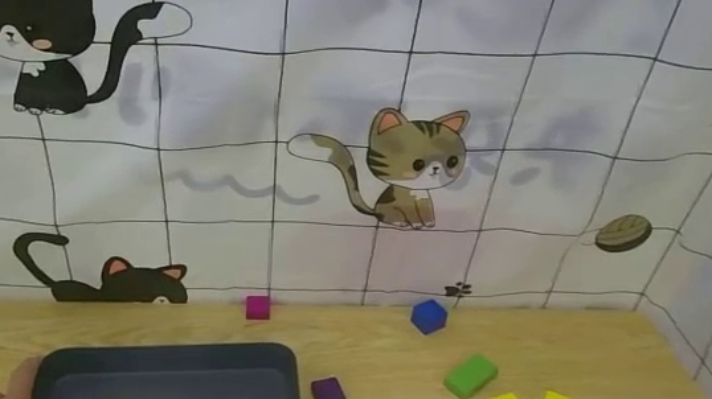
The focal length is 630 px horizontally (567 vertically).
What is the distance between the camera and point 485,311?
32.80 inches

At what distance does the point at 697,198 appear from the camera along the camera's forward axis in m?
0.737

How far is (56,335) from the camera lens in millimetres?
712

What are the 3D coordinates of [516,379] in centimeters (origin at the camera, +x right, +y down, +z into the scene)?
(17.8, 22.4, 74.3)

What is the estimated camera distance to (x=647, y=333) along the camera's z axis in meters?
0.848

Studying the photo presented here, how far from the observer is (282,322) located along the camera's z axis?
773 millimetres

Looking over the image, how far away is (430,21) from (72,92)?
0.339 m

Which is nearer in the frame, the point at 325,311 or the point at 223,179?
the point at 223,179

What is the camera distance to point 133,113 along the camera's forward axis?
1.925ft

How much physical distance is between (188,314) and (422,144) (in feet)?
1.195

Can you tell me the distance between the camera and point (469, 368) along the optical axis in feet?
2.420

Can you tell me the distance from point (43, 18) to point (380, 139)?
33.8 cm

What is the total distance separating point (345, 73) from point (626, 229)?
40.9 cm

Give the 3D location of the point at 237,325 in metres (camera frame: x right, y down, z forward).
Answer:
(-0.142, 0.166, 0.745)

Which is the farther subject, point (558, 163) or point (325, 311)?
point (325, 311)

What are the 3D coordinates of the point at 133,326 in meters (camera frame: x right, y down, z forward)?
(-0.265, 0.167, 0.734)

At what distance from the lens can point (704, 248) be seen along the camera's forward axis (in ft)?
2.432

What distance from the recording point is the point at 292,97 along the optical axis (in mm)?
606

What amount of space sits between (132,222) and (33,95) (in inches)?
7.48

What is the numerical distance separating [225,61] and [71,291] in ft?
1.302
